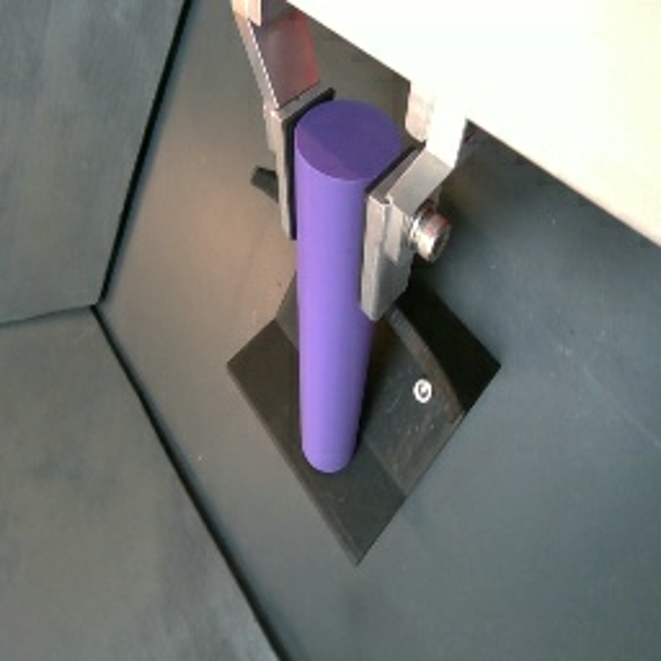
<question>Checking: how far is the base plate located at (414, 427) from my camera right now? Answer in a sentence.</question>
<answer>The estimated depth of the base plate located at (414, 427) from the camera is 22.4 cm.</answer>
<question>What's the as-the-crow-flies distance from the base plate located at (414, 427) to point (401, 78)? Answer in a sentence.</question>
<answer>The straight-line distance between the base plate located at (414, 427) and point (401, 78) is 14.4 cm.</answer>
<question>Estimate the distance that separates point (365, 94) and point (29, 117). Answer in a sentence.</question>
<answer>The vector from point (365, 94) to point (29, 117) has a length of 27.1 cm.</answer>
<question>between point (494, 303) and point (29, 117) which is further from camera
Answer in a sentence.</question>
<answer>Between point (494, 303) and point (29, 117), the one lying at greater depth is point (29, 117).</answer>
